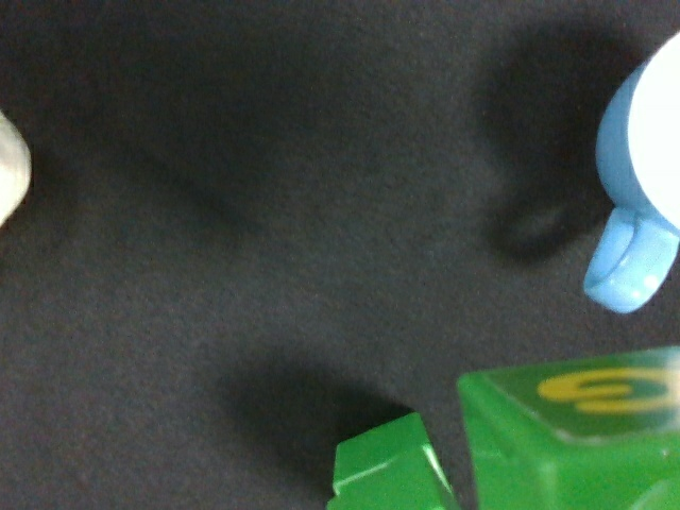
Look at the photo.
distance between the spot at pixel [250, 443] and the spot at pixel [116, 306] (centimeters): 6.7
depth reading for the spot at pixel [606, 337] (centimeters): 22.0
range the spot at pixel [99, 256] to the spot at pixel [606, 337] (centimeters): 17.7
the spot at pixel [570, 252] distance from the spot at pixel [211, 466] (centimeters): 14.4
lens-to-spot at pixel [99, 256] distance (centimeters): 22.7
